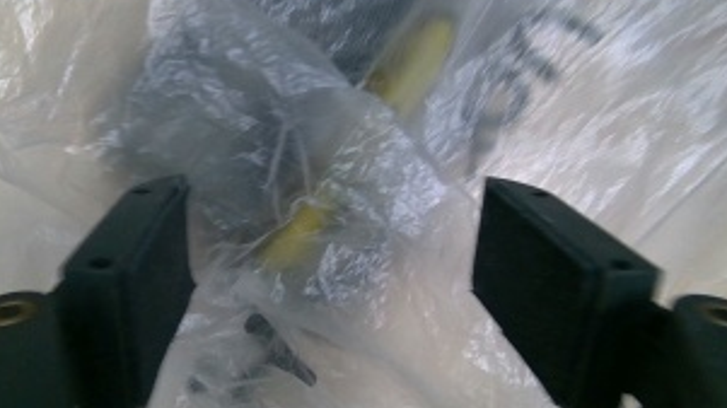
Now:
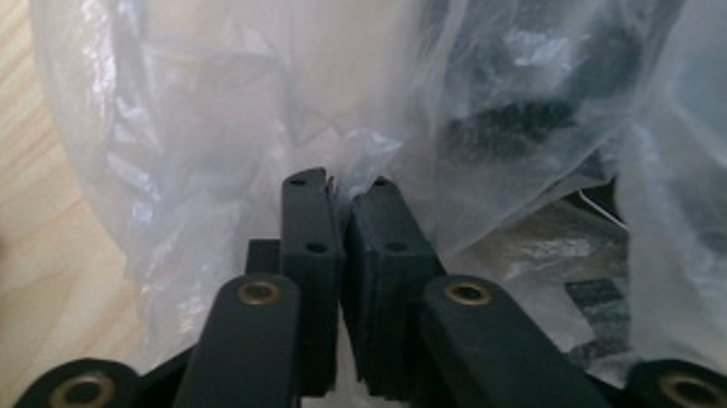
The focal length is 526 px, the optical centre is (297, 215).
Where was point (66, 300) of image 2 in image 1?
out of view
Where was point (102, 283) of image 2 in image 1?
out of view
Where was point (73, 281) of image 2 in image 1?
out of view
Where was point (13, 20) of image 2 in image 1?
out of view
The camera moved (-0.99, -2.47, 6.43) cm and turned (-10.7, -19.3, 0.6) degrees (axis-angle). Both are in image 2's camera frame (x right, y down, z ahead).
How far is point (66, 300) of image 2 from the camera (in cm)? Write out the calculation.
In image 1: out of view, so can't triangulate
Depth by eye: about 12.7 cm
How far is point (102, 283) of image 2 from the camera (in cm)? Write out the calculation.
In image 1: out of view, so can't triangulate
Depth by eye: about 12.6 cm
